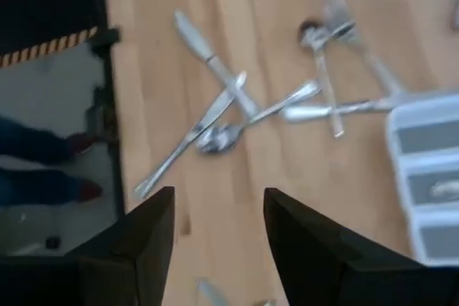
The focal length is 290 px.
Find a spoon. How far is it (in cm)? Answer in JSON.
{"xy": [219, 140], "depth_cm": 38.9}
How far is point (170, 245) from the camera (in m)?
0.092
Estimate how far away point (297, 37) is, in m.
0.393
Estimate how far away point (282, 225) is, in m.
0.088
